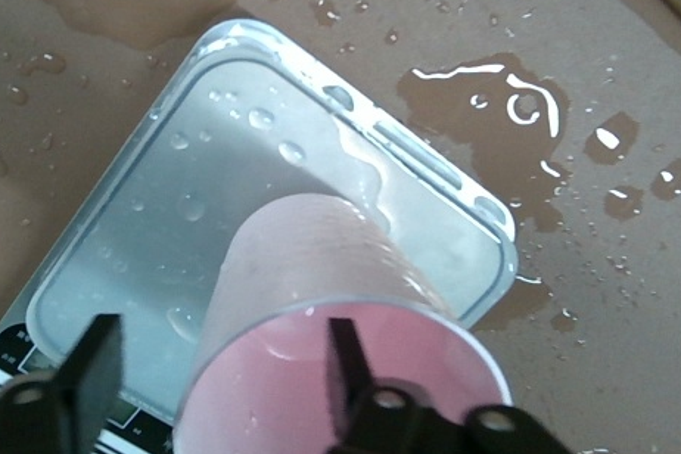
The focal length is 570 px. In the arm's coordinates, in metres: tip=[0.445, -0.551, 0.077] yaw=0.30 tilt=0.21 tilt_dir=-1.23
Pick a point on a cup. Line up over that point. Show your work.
Cup: at (308, 261)
Spot straight below the gripper: (223, 365)
Error right in the picture ≈ 0.023 m
Error up in the picture ≈ 0.040 m
Picture right, in the arm's axes = (cos(yaw), sin(yaw)) = (cos(0.30), sin(0.30)) = (0.955, 0.296)
Picture up, in the arm's axes = (-sin(yaw), cos(yaw)) = (-0.296, 0.955)
Move = error right × picture right + error up × picture up = 0.023 × (0.955, 0.296) + 0.040 × (-0.296, 0.955) = (0.010, 0.045) m
Goal = tip + move = (0.445, -0.551) + (0.010, 0.045) = (0.455, -0.506) m
Length of the move = √(0.010² + 0.045²) = 0.046 m
Lined up before the move (within 0.02 m)? 0.046 ≥ 0.02, so no
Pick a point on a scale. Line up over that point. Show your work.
Scale: at (252, 124)
Spot straight below the gripper: (223, 365)
Error right in the picture ≈ 0.009 m
Error up in the picture ≈ 0.059 m
Picture right, in the arm's axes = (cos(yaw), sin(yaw)) = (cos(0.30), sin(0.30)) = (0.955, 0.296)
Picture up, in the arm's axes = (-sin(yaw), cos(yaw)) = (-0.296, 0.955)
Move = error right × picture right + error up × picture up = 0.009 × (0.955, 0.296) + 0.059 × (-0.296, 0.955) = (-0.009, 0.059) m
Goal = tip + move = (0.445, -0.551) + (-0.009, 0.059) = (0.436, -0.492) m
Length of the move = √((-0.009)² + 0.059²) = 0.060 m
Lined up before the move (within 0.02 m)? 0.060 ≥ 0.02, so no
